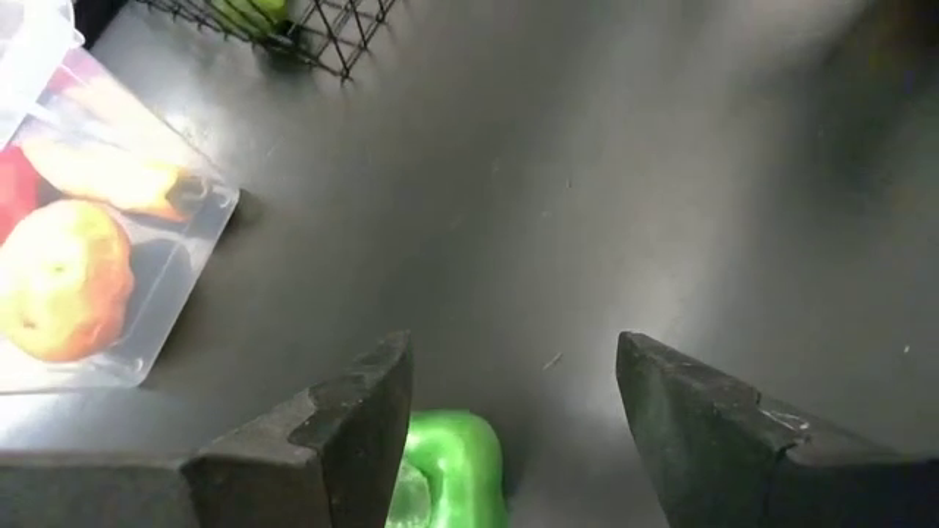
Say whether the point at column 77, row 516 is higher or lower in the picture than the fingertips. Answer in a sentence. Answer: In the picture, the point at column 77, row 516 appears lower than the fingertips.
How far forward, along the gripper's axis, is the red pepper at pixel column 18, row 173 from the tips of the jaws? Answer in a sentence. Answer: Projected onto the approach axis, the distance from the fingertips to the red pepper at pixel column 18, row 173 comes to 3.6 inches.
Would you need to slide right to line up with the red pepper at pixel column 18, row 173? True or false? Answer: false
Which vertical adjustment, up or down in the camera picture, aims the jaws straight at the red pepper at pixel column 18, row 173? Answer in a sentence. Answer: From the wrist cam's viewpoint, getting the tool on the red pepper at pixel column 18, row 173 means going up.
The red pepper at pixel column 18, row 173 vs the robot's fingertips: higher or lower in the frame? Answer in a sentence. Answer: The red pepper at pixel column 18, row 173 is higher in the frame.
